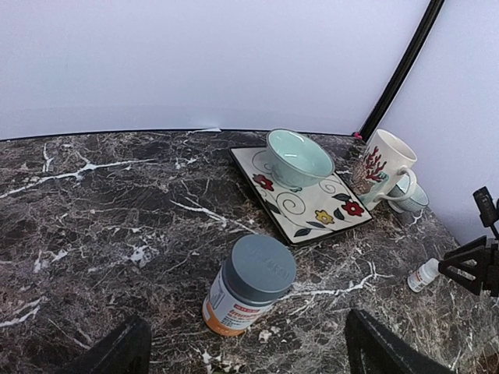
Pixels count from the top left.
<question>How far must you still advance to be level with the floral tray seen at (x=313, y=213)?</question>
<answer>29.5 centimeters</answer>
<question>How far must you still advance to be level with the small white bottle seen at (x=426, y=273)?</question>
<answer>19.4 centimeters</answer>
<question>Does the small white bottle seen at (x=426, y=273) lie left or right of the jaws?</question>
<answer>right</answer>
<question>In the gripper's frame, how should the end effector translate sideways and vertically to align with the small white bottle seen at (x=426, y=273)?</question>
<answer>28.6 centimeters to the right, 17.2 centimeters down</answer>
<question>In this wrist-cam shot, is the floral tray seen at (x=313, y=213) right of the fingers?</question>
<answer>yes</answer>
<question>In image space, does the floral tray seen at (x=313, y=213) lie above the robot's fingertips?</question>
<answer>yes</answer>
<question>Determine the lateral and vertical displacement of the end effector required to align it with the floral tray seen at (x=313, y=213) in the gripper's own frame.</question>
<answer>10.6 centimeters to the right, 11.6 centimeters down</answer>
